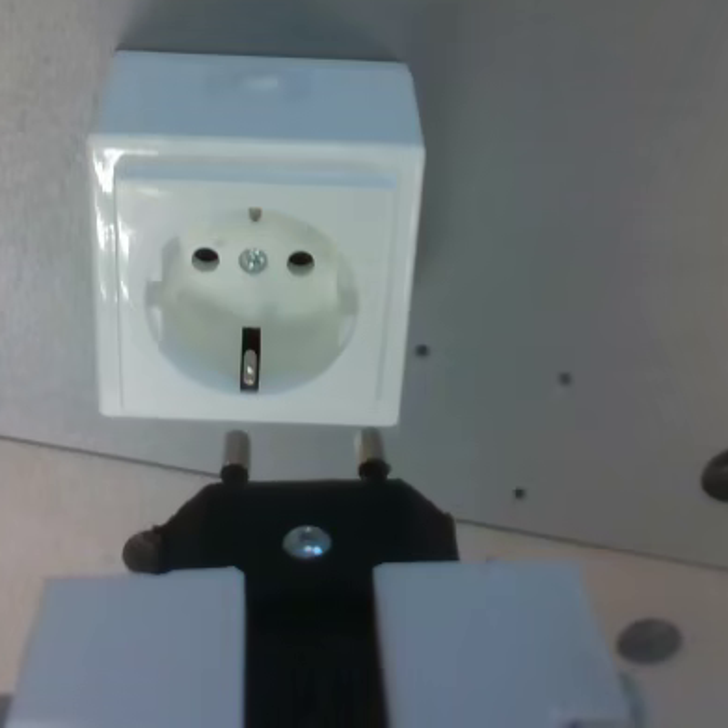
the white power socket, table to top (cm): 5.0
